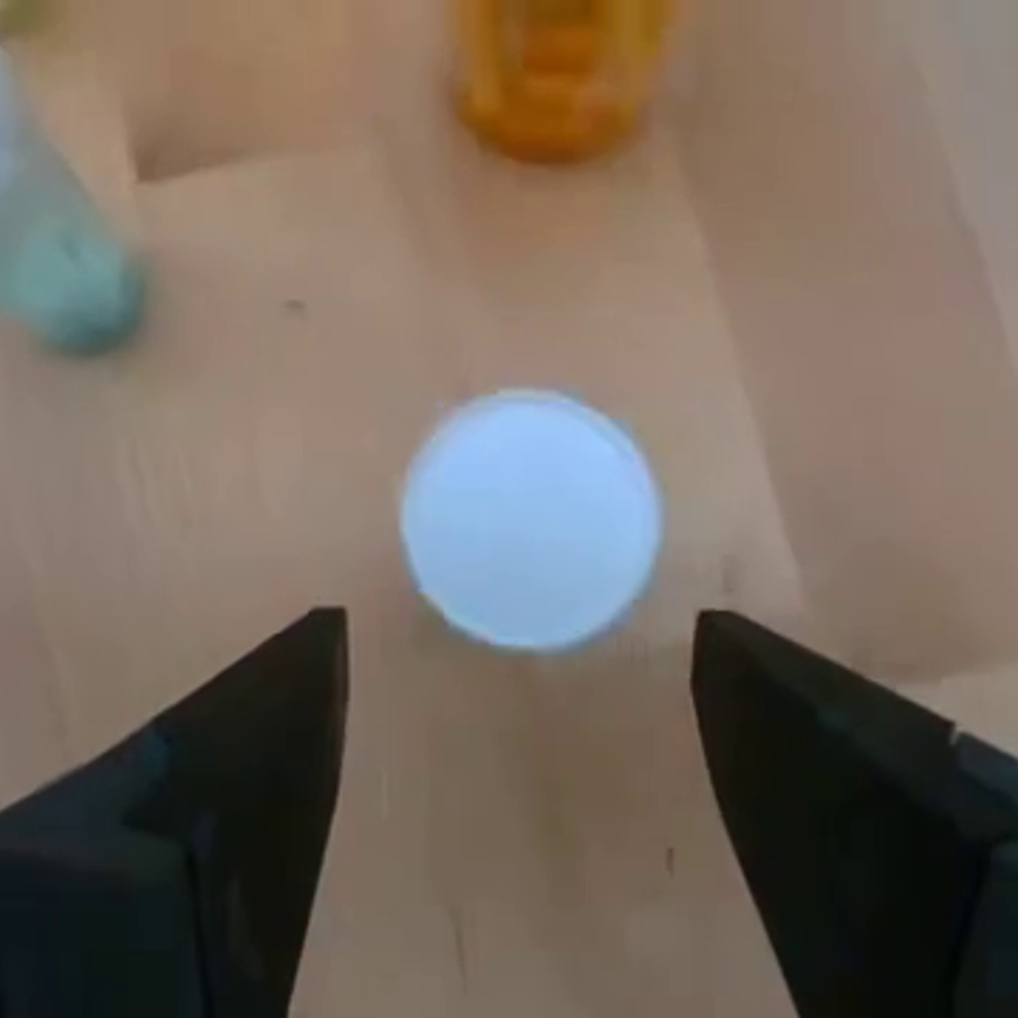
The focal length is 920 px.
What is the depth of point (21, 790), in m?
0.15
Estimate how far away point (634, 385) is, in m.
0.16
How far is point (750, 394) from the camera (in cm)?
16.1
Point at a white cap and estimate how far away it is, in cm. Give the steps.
Pixel: (530, 510)
Edge pixels: (405, 489), (654, 552)
Apparent size = √((654 − 405)² + (552 − 489)²) = 257 px
Real size ≈ 2.6 cm
Depth = focal length × real size ÷ apparent size = 920 × 2.6 ÷ 257 = 9.3 cm
